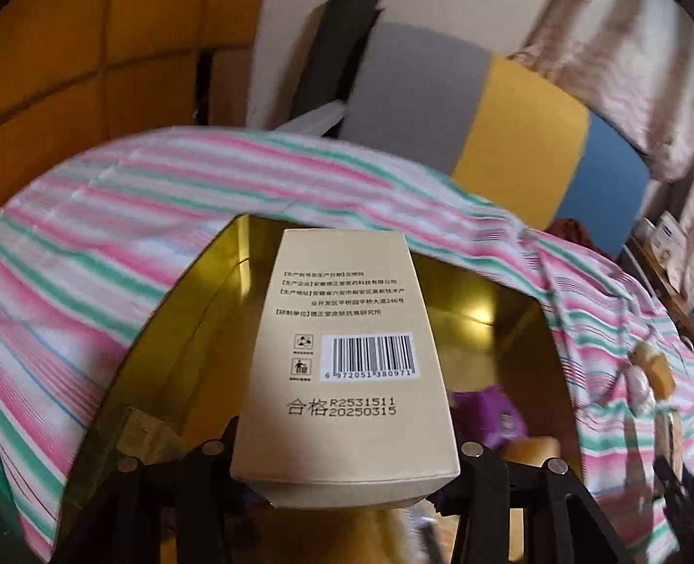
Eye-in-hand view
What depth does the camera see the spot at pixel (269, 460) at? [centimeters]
It's roughly 6.4cm from the lens.
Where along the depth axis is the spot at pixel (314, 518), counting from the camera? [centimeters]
Close to 9.3cm.
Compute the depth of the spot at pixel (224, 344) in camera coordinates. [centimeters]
It's roughly 19.2cm from the lens.
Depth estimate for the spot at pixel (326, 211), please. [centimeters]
The depth is 32.2cm.
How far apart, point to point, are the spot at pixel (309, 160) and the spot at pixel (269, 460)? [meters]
Best guess: 0.397m.
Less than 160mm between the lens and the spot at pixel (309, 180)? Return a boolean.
False
